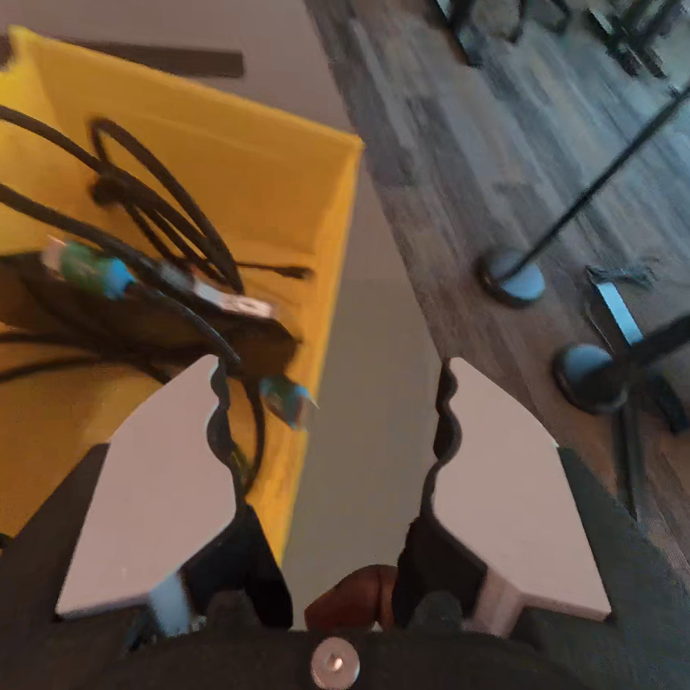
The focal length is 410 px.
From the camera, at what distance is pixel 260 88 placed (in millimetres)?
451

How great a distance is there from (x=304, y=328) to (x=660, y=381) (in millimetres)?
1518

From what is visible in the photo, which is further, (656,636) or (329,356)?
(329,356)

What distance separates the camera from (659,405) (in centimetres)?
132.2

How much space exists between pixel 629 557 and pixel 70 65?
1.152 feet

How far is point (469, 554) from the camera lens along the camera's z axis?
0.064 metres

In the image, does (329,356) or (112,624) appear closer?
(112,624)

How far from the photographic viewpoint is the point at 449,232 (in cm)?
149.4

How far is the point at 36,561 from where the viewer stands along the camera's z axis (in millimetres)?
60

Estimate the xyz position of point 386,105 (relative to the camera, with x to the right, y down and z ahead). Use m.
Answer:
(0.163, -0.942, 1.755)

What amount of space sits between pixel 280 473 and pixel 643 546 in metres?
0.142

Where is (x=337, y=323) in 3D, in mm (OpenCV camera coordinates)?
(-7, -14, 332)

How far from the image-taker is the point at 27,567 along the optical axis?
2.34 inches

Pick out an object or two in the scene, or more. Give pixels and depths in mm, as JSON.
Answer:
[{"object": "black switch", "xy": [143, 314], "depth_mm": 217}, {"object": "yellow box", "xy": [217, 173], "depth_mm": 308}, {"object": "grey table", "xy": [364, 319], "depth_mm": 340}]

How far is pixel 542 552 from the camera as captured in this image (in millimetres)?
65

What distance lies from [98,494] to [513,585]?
7.4 cm

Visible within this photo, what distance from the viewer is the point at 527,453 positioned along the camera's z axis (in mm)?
87
